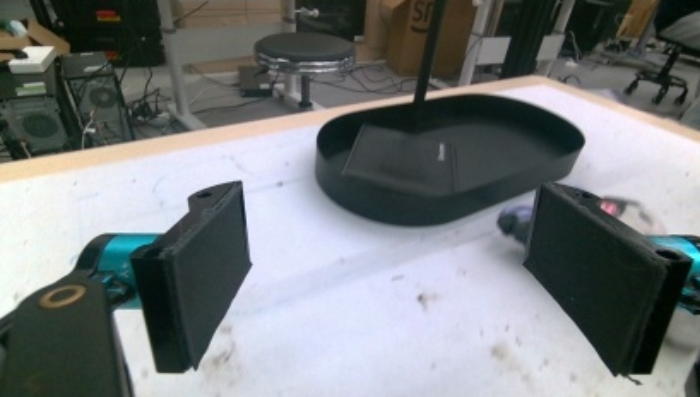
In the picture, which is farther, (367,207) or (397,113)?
(397,113)

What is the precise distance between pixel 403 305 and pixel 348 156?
0.178 m

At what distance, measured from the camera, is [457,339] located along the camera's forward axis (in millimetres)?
209

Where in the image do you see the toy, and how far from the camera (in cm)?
(516, 221), 26.1 cm

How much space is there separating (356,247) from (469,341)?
3.77 inches

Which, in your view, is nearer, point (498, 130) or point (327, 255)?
point (327, 255)

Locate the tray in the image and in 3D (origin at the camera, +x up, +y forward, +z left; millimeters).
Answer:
[469, 206], at (-6, 295, -95)

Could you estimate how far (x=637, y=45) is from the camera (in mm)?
3347

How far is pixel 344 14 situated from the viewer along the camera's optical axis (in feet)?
8.696

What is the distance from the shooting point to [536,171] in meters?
0.327

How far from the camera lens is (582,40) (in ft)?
11.053

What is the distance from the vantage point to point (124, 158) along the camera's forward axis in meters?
0.335

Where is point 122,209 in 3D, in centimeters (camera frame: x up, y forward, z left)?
(-0.8, 27.8, 17.0)

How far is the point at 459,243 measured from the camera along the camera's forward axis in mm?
275

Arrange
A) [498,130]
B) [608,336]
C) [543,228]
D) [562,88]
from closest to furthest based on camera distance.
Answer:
1. [608,336]
2. [543,228]
3. [498,130]
4. [562,88]

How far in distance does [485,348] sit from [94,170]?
1.087 ft

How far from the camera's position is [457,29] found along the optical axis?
2.277 metres

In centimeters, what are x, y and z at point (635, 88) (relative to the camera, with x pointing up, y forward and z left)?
(85.6, 282.7, -221.7)

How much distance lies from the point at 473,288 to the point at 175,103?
1866 millimetres
